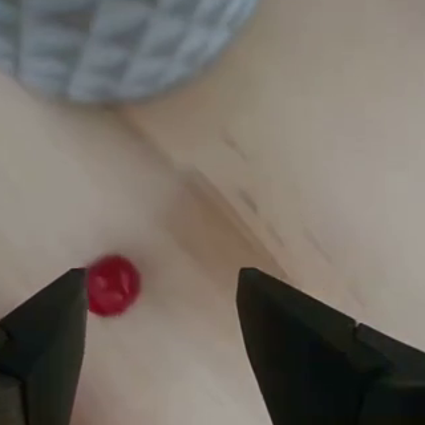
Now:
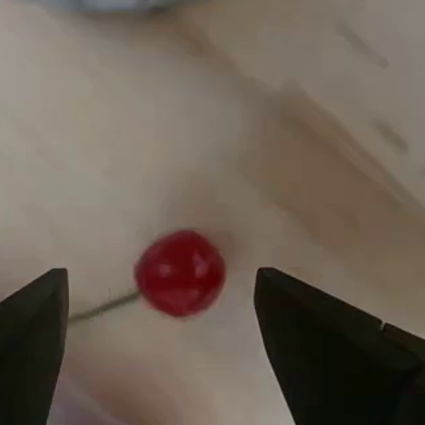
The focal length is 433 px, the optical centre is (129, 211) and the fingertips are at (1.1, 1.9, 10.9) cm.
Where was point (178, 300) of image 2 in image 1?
[108, 304]
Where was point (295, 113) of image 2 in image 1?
[195, 186]
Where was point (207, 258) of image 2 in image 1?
[130, 274]
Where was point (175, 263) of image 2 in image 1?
[108, 277]
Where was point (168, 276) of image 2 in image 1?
[102, 286]
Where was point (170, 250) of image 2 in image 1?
[105, 268]
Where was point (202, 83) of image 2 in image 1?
[136, 159]
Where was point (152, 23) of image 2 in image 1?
[104, 115]
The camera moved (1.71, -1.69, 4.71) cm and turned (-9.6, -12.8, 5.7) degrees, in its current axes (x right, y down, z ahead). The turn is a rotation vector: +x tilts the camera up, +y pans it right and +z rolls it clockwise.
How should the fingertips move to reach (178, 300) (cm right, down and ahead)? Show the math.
Match in image 1: (108, 304)
Lens distortion: small
Corrected for the turn = (108, 304) rotated by (9.6, 12.8, -5.7) degrees = (211, 228)
Shift in y = 228 - 300 = -72 px
Pixels from centre = 228 - 211 = 17 px
Depth = (focal length · move down - pixels from centre · move ahead) / shift = (433 · (-1.69) - 17 · 4.71) / (-72) = (-731.77 - 80.07) / (-72) = -811.84 / (-72) = 11.3 cm
Right of the camera = (x - centre x) · depth / focal length = (178 - 129) · 11.3 / 433 = 1.3 cm
Down from the camera = (y - centre y) · depth / focal length = (300 - 211) · 11.3 / 433 = 2.3 cm
From the fingertips = (right, down, depth) - fingertips = (1.3, 2.3, 11.3) - (1.1, 1.9, 10.9) = (0.2, 0.4, 0.4) cm
Between the fingers? yes
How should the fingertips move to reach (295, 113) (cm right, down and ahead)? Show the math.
Match in image 1: (195, 186)
Lens distortion: small
Corrected for the turn = (195, 186) rotated by (9.6, 12.8, -5.7) degrees = (296, 95)
Shift in y = 95 - 113 = -18 px
Pixels from centre = 95 - 211 = -116 px
Depth = (focal length · move down - pixels from centre · move ahead) / shift = (433 · (-1.69) - (-116) · 4.71) / (-18) = (-731.77 - (-546.36)) / (-18) = -185.41 / (-18) = 10.3 cm
Right of the camera = (x - centre x) · depth / focal length = (295 - 129) · 10.3 / 433 = 3.9 cm
Down from the camera = (y - centre y) · depth / focal length = (113 - 211) · 10.3 / 433 = -2.3 cm
From the fingertips = (right, down, depth) - fingertips = (3.9, -2.3, 10.3) - (1.1, 1.9, 10.9) = (2.8, -4.2, -0.6) cm
Between the fingers? no
